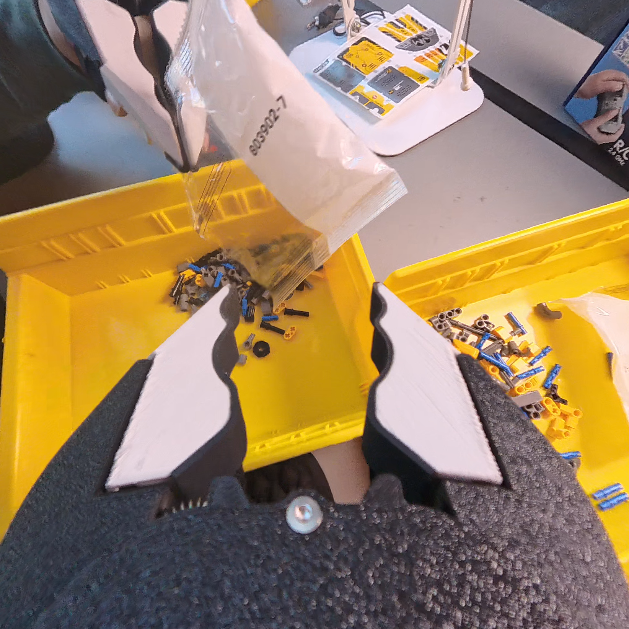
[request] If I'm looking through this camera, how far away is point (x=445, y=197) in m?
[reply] 0.343
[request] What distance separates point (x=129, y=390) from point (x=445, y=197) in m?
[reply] 0.359
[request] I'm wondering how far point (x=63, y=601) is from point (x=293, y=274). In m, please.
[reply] 0.162
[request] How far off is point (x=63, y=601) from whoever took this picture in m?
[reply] 0.041
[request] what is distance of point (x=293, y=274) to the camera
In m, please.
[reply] 0.188
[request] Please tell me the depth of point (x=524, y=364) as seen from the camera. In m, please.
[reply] 0.270
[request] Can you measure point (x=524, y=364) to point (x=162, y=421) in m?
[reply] 0.295
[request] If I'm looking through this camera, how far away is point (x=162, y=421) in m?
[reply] 0.071
